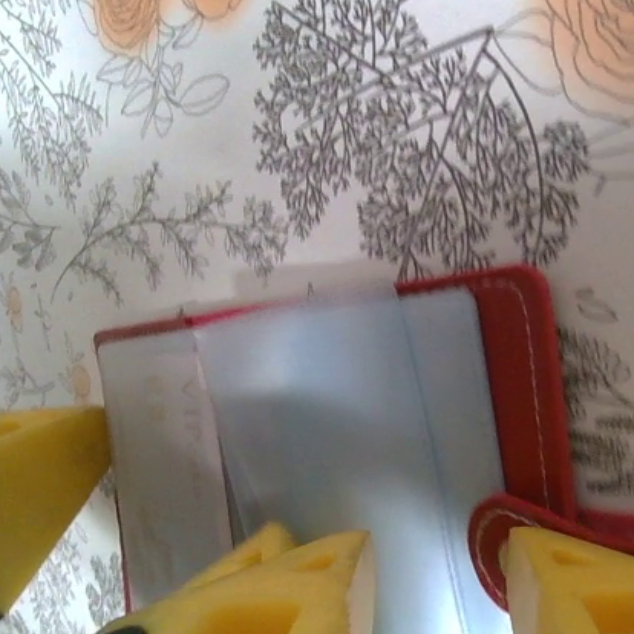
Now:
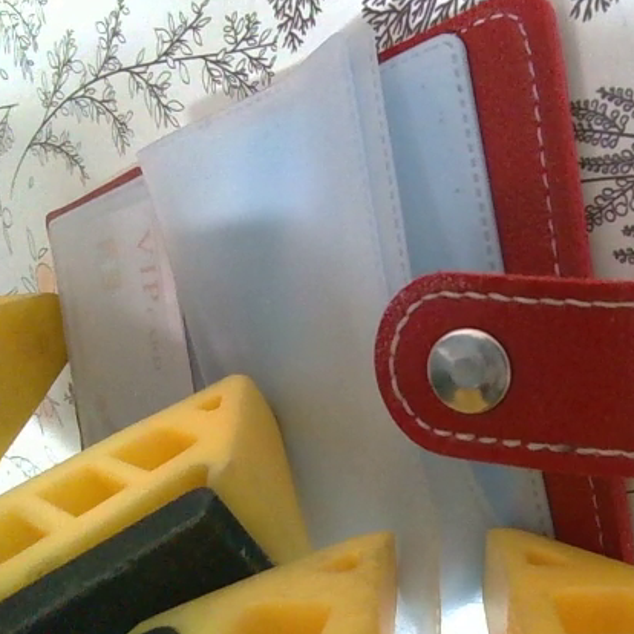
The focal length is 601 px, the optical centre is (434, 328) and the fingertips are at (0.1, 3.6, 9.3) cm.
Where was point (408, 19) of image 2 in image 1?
[394, 236]
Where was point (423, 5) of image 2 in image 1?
[407, 228]
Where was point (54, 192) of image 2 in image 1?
[91, 308]
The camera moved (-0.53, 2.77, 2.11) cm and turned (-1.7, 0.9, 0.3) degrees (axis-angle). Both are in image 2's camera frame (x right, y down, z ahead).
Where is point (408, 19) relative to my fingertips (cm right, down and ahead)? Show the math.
Same point in image 1: (394, 236)
Lens distortion: small
Without the rotation = (394, 236) rotated by (1.7, -0.9, -0.3) degrees = (384, 218)
Shift in y = 218 - 19 = 199 px
Pixels from centre = 218 - 328 = -110 px
Depth = (focal length * move down - pixels from centre * move ahead) / shift = (601 * 2.77 - (-110) * 2.11) / 199 = (1664.77 - (-232.1)) / 199 = 1896.87 / 199 = 9.5 cm
Right of the camera = (x - centre x) * depth / focal length = (408 - 434) * 9.5 / 601 = -0.4 cm
Down from the camera = (y - centre y) * depth / focal length = (19 - 328) * 9.5 / 601 = -4.9 cm
Offset = (right, down, depth) - fingertips = (-0.4, -4.9, 9.5) - (0.1, 3.6, 9.3) = (-0.5, -8.5, 0.2) cm
Between the fingers? no
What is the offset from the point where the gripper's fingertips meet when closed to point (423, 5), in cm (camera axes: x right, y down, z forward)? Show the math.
Same point in image 1: (407, 228)
Lens distortion: small
Without the rotation = (407, 228) rotated by (1.7, -0.9, -0.3) degrees = (397, 210)
Shift in y = 210 - 5 = 205 px
Pixels from centre = 210 - 328 = -118 px
Depth = (focal length * move down - pixels from centre * move ahead) / shift = (601 * 2.77 - (-118) * 2.11) / 205 = (1664.77 - (-248.98)) / 205 = 1913.75 / 205 = 9.3 cm
Right of the camera = (x - centre x) * depth / focal length = (423 - 434) * 9.3 / 601 = -0.2 cm
Down from the camera = (y - centre y) * depth / focal length = (5 - 328) * 9.3 / 601 = -5.0 cm
Offset = (right, down, depth) - fingertips = (-0.2, -5.0, 9.3) - (0.1, 3.6, 9.3) = (-0.3, -8.6, 0.0) cm
Between the fingers? no
